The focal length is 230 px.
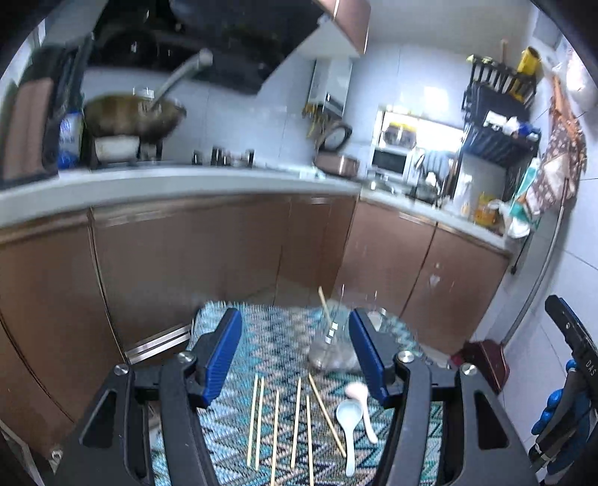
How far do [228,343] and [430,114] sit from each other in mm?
1913

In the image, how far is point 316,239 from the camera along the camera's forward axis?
967mm

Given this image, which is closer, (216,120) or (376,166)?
(216,120)

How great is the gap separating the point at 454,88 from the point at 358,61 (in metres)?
0.842

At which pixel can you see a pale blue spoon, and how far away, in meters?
(350,423), 0.320 meters

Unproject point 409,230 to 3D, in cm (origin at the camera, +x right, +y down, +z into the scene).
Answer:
(58.0, -10.9, 107.5)

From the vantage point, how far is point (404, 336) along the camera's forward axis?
588mm

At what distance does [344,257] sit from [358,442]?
1.095m

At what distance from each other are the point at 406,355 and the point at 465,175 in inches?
68.14

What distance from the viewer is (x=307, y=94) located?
134.4cm

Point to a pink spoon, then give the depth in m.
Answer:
(357, 390), 0.387 m

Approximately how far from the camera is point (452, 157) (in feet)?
4.153

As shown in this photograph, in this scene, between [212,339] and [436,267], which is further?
[436,267]

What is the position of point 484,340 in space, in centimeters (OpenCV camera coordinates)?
(81.1, 38.0, 68.3)

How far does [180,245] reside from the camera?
447 millimetres

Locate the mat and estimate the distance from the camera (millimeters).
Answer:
(262,348), 480 millimeters

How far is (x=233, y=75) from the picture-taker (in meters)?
0.798

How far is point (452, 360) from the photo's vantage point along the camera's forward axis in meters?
0.718

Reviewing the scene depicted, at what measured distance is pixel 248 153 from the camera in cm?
81.0

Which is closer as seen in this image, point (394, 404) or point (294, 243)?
point (394, 404)
